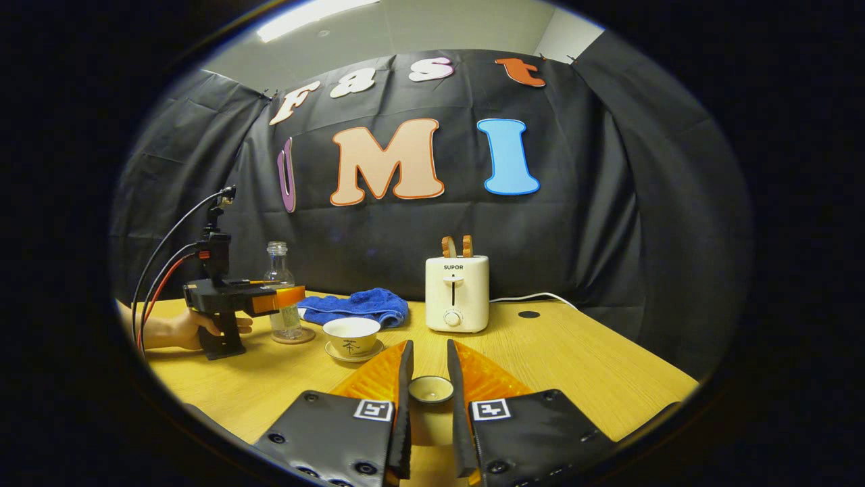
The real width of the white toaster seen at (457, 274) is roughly 12.6 cm.
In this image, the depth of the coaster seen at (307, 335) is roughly 34.2 cm.
